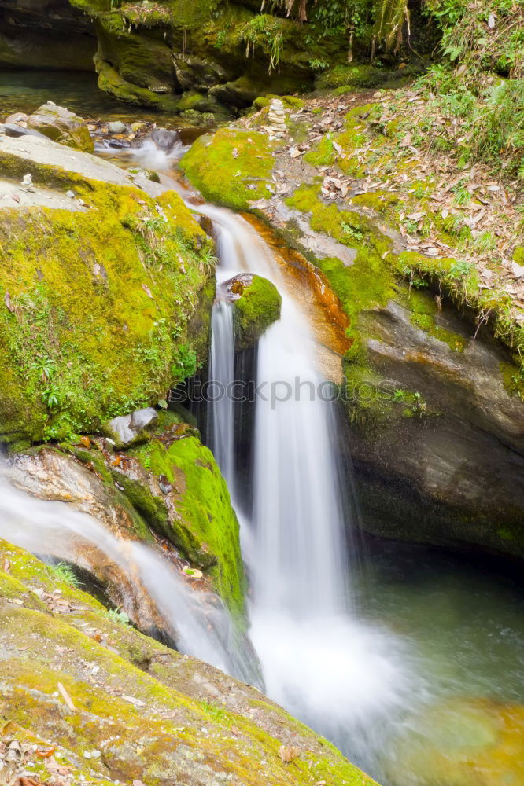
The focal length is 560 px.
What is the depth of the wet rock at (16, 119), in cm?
902.3
